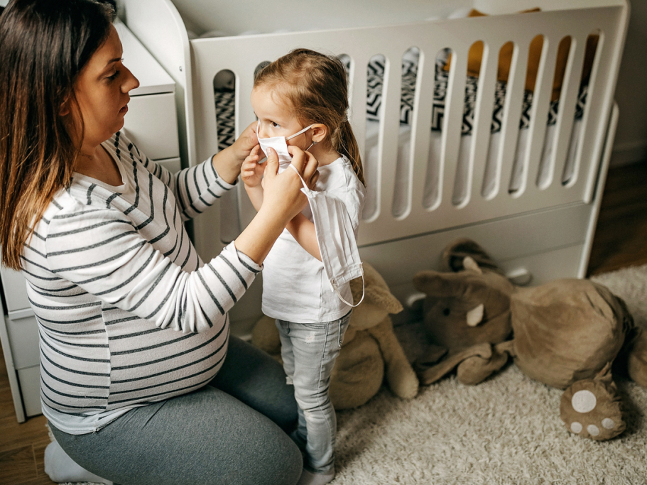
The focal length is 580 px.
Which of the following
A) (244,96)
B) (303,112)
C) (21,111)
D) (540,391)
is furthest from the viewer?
(540,391)

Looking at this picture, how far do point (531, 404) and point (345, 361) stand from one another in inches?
19.2

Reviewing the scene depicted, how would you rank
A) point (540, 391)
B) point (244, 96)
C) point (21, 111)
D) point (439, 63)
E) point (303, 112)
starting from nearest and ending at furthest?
point (21, 111) → point (303, 112) → point (244, 96) → point (540, 391) → point (439, 63)

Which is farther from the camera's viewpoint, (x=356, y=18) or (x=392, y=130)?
(x=356, y=18)

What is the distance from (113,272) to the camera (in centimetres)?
80

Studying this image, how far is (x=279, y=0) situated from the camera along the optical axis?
6.37 ft

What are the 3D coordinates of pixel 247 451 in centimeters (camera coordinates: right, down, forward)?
(-13, 37, 101)

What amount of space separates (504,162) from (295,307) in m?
0.87

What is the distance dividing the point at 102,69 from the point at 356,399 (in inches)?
37.4

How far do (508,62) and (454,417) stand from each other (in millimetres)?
1148

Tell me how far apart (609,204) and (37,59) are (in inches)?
93.1

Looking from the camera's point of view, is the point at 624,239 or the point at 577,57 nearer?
the point at 577,57

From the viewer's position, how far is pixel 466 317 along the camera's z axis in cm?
154

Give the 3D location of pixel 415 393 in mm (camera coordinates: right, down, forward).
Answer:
(230, 378, 1439)

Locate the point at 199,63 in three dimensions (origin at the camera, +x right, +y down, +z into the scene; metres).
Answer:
(-0.25, -0.37, 1.18)

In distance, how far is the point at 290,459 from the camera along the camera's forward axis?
107 centimetres

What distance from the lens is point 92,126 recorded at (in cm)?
82

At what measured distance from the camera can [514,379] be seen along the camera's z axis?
4.99 ft

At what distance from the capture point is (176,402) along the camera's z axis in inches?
40.8

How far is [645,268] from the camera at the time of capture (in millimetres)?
2003

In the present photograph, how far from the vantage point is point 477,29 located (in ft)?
4.60

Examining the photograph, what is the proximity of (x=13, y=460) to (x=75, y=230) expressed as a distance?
771 mm

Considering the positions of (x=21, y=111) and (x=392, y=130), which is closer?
(x=21, y=111)
